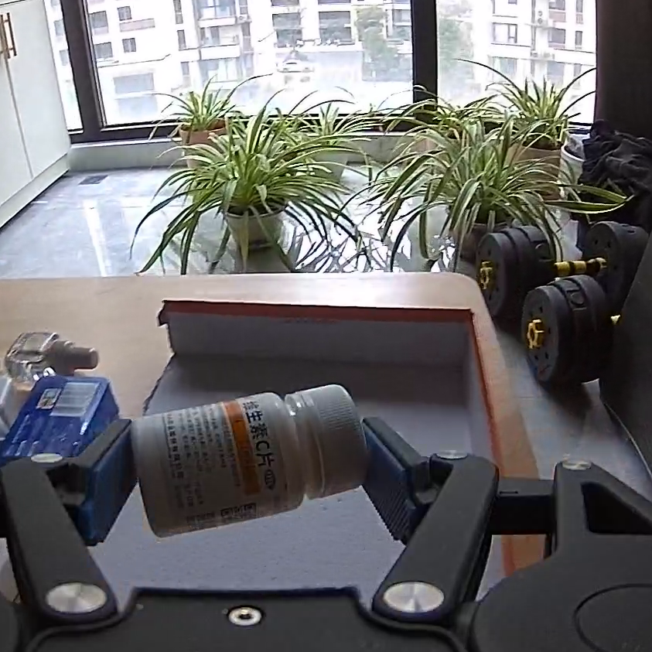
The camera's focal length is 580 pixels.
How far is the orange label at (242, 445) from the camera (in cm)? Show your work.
Actual span ~ 2.1 cm
Opposite edges: (232, 401), (254, 494)
Apparent span = sqrt((254 - 232)**2 + (494 - 401)**2) = 96 px
Distance = focal length * actual span / apparent span = 580 * 2.1 / 96 = 12.7 cm
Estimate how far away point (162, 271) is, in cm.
136.6
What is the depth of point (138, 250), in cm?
151.1
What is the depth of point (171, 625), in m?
0.052
